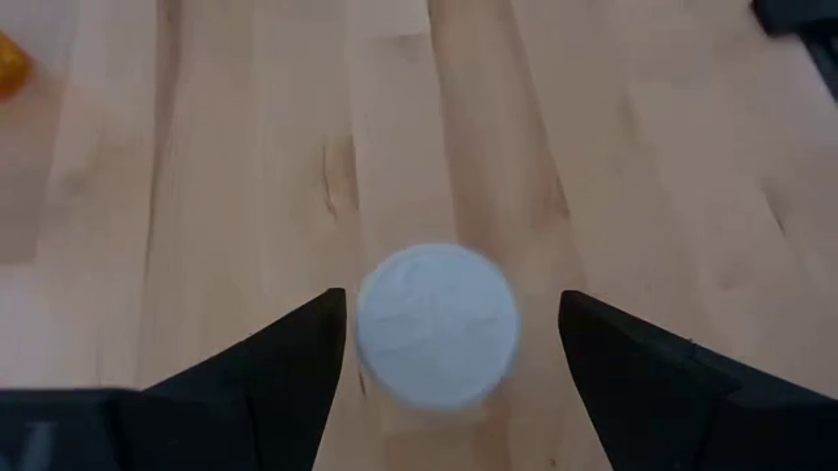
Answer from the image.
> Judging by the image, how wide do you think the white cap is? Reply in plain English.
A grasp on the white cap requires a jaw opening of about 3.6 centimetres.
> Where along the depth axis is the white cap, counting from the camera? Reply in plain English.
The depth of the white cap is 9.6 centimetres.
